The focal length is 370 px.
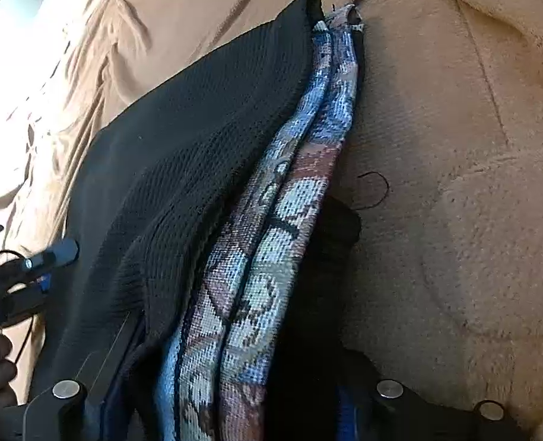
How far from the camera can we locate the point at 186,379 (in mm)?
80

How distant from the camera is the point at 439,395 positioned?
9.7 centimetres

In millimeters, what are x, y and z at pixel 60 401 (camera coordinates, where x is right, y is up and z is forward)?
(-44, -39, 66)

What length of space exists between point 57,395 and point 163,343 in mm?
29

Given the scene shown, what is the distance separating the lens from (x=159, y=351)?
3.42 inches

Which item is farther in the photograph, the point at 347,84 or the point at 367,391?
the point at 347,84

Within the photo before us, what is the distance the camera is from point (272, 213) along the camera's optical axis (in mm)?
93

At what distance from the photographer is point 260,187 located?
0.097 metres

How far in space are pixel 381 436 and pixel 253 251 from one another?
2.00 inches

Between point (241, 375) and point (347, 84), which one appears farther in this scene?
point (347, 84)

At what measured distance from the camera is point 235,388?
0.257 feet

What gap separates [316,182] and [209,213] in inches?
1.11

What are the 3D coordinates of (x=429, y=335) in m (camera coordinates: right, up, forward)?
(0.049, -0.034, 0.106)

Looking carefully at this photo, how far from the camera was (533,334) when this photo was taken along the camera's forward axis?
0.272ft

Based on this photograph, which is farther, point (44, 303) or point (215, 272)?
point (44, 303)

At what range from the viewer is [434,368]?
0.101 metres
